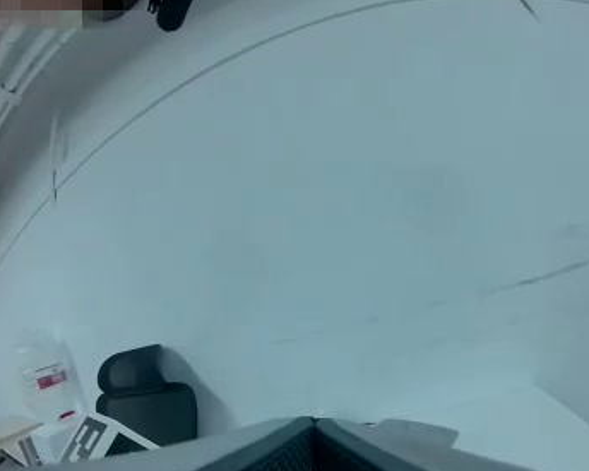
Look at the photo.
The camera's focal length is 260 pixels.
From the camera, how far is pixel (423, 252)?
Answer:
About 648 mm.
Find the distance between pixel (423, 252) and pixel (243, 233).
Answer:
About 536 mm.
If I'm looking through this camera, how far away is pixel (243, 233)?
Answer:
About 823 mm.
